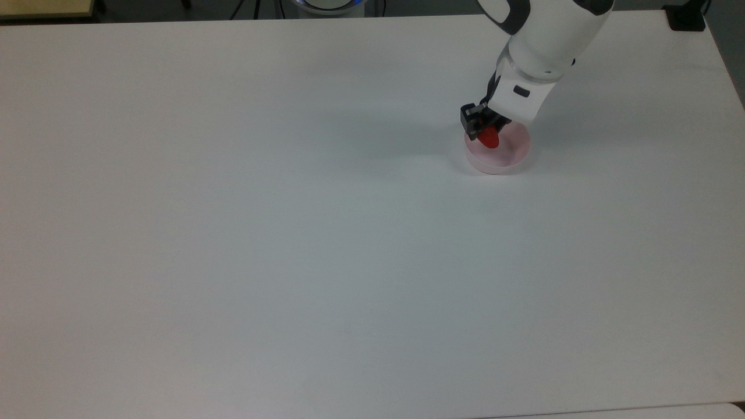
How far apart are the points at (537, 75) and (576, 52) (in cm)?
5.9
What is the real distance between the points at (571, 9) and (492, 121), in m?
0.269
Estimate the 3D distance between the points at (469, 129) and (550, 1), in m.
0.279
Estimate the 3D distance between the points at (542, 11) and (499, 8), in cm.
5.8
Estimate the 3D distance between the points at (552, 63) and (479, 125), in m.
0.204
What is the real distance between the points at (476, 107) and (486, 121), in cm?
4.1
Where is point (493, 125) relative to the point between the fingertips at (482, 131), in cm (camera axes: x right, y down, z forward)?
1.9, -1.0, 0.0
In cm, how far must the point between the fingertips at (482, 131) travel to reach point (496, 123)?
2.9
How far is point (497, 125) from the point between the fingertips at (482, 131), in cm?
2.9
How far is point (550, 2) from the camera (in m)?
0.585
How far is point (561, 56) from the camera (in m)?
0.635
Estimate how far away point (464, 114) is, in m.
0.809
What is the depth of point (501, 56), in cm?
71.2
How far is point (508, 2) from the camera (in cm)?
62.1
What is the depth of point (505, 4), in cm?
62.7
